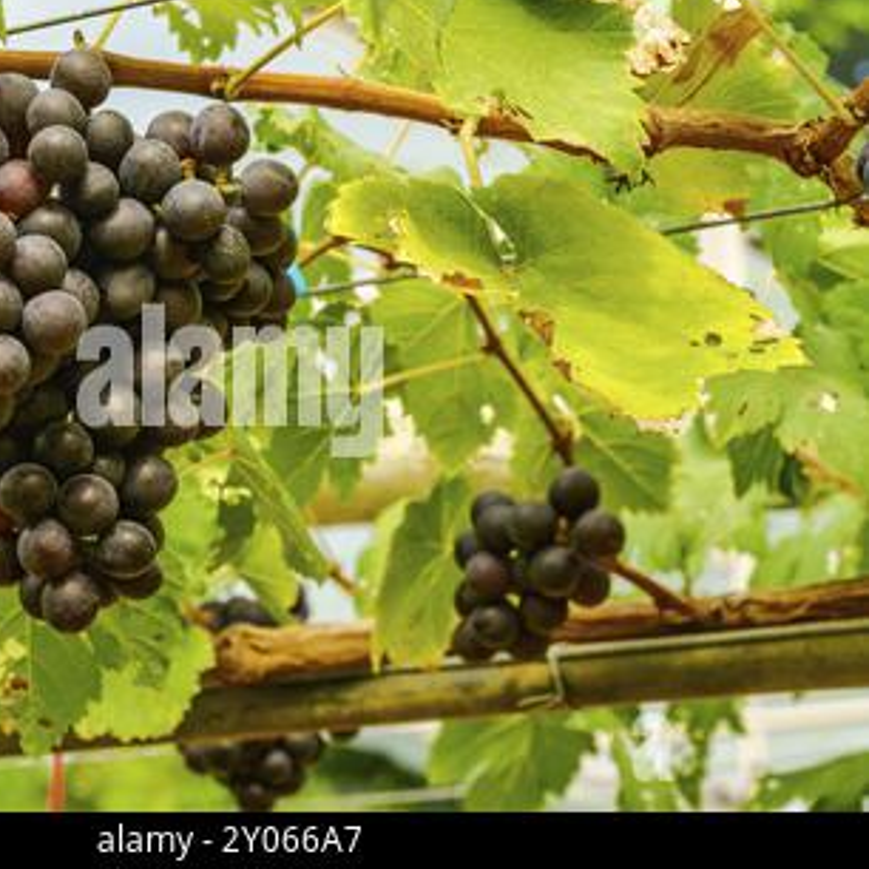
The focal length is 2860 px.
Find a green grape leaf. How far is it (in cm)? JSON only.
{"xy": [629, 302], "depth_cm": 100.5}
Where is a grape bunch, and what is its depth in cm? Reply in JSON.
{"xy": [61, 276], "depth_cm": 92.7}
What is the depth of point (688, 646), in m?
1.27
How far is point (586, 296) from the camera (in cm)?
101.0
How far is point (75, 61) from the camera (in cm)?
95.6
